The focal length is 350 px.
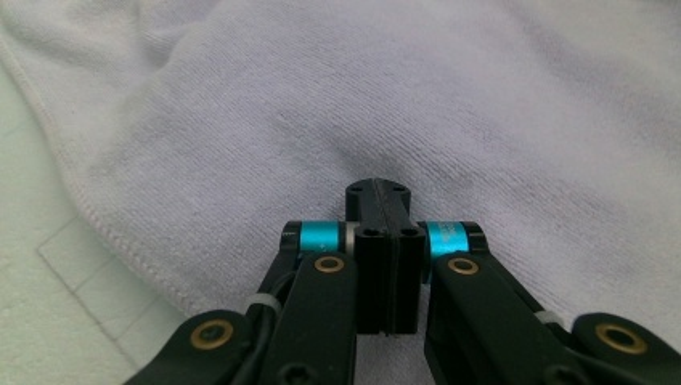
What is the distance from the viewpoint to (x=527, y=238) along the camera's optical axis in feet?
0.33

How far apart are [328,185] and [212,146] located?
4.2 cm

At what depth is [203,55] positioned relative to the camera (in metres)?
0.14

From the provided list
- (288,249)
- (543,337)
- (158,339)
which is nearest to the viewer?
(543,337)

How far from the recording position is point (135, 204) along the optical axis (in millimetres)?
102

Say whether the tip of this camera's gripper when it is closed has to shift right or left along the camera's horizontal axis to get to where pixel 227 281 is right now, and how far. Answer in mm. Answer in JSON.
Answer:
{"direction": "left", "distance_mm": 40}

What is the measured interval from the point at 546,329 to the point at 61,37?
0.23 metres

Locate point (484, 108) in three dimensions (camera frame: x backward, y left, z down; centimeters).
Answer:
(-13.3, -5.5, -3.2)

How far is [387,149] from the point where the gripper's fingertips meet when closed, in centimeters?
2.2

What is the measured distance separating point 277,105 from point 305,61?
23 mm

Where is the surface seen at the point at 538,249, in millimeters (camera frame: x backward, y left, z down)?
(-100, -57, 16)

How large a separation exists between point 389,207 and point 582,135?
100mm

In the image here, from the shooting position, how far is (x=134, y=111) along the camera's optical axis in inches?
5.21

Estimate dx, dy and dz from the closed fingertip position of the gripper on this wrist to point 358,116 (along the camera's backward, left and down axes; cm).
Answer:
(-0.7, 0.3, -3.4)

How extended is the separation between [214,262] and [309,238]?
0.03m

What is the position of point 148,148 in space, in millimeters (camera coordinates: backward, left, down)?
(-119, 66, -15)

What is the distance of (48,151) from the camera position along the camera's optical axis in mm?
143

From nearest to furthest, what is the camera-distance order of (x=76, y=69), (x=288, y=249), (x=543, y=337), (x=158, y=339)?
(x=543, y=337) → (x=288, y=249) → (x=158, y=339) → (x=76, y=69)

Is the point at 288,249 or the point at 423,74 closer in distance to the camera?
the point at 288,249

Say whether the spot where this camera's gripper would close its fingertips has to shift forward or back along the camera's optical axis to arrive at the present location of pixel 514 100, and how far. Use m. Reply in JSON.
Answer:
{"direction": "forward", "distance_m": 0.032}

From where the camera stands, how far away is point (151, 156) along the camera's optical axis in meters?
0.12

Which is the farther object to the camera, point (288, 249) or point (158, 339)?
point (158, 339)

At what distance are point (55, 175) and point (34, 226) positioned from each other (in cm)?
2.2

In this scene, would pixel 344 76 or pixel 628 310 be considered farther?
pixel 344 76

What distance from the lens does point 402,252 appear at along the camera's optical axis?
78 millimetres

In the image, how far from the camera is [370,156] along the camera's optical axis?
0.12 m

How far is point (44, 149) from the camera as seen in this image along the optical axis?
0.470ft
